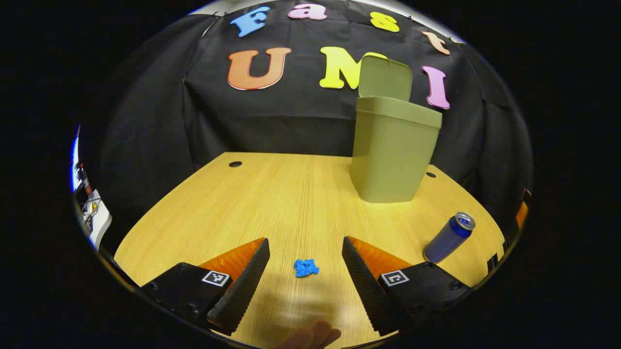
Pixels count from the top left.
What's the camera depth reading for the spot at pixel (247,94)? 0.531 m
How far from the camera would you say the bin at (395,150) is? 0.276 m
Next: the spot at pixel (322,78) or the wooden desktop at (271,203), which is closer to the camera? the wooden desktop at (271,203)
How far is the crumpled paper at (306,267) from where the picture was taken? 0.193 m
Please determine whether the spot at pixel (341,188) is closer to the camera than the spot at pixel (286,152). (Y/N) Y
Which would the camera see as farther away: the spot at pixel (240,281) or the spot at pixel (386,152)? the spot at pixel (386,152)
Taking depth into account, what's the distance between the bin at (395,150) and the wooden desktop at (271,203)? 0.298 m
